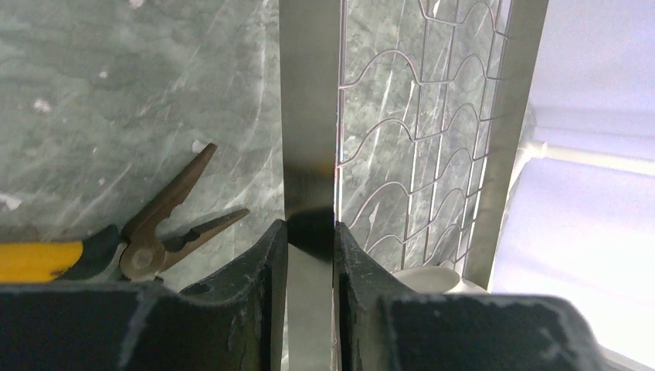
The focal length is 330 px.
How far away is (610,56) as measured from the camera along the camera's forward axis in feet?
1.55

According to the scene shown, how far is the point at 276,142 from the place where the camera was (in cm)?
19.8

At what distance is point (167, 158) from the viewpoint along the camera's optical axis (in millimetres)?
151

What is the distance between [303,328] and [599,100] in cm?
71.7

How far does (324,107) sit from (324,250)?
0.06 m

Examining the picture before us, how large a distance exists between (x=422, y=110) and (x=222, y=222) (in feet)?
0.76

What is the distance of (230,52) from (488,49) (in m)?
0.38

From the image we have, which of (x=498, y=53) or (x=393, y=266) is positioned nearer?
(x=393, y=266)

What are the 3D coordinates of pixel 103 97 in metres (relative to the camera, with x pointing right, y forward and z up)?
(-0.086, 0.127, 0.035)

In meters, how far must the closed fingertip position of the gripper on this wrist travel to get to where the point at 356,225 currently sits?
0.14

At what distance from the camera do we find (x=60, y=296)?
3.4cm

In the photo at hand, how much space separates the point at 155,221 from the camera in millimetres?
144

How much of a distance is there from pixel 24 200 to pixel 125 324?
0.399 feet

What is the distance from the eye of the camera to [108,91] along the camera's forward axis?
12.8cm

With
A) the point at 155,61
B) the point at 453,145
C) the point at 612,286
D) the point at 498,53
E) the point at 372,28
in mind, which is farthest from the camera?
the point at 612,286

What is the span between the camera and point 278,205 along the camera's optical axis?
0.690ft

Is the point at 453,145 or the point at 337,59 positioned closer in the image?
the point at 337,59

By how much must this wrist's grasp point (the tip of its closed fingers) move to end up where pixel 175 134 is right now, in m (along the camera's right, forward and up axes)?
(-0.063, 0.002, 0.042)

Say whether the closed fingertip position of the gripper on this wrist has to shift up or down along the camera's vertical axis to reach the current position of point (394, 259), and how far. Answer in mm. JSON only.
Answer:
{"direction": "down", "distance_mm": 60}

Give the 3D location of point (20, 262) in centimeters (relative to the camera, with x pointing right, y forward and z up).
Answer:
(-10.1, 10.9, -2.5)

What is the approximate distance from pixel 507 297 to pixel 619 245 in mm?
890

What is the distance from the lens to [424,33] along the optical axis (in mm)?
295

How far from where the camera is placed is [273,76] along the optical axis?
185mm

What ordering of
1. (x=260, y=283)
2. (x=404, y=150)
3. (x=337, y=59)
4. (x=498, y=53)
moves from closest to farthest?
(x=260, y=283)
(x=337, y=59)
(x=404, y=150)
(x=498, y=53)

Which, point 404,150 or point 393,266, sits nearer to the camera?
point 404,150

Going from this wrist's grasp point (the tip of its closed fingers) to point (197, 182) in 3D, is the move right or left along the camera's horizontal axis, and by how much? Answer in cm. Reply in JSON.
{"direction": "left", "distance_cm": 5.8}

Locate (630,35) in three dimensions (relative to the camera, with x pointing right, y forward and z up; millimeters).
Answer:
(392, 426, 196)
